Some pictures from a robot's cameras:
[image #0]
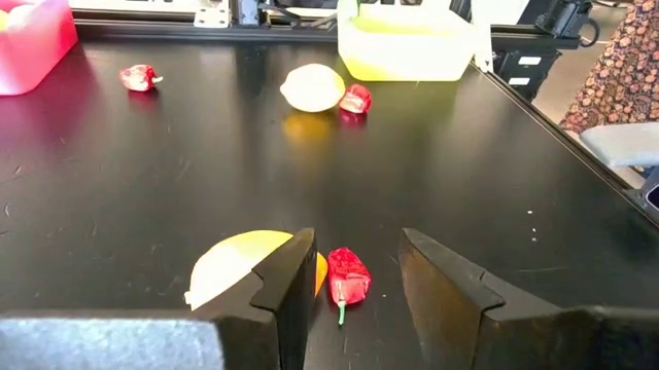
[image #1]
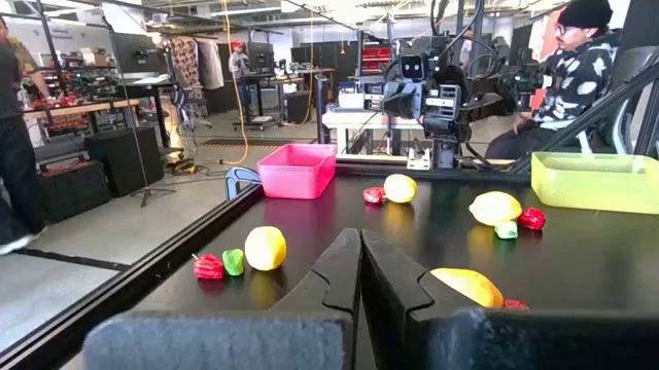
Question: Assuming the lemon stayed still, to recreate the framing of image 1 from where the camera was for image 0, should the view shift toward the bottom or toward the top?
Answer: Toward the top.

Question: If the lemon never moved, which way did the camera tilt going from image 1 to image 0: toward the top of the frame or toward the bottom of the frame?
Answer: Toward the bottom of the frame.

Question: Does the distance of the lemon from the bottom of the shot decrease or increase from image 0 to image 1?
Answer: Decrease.

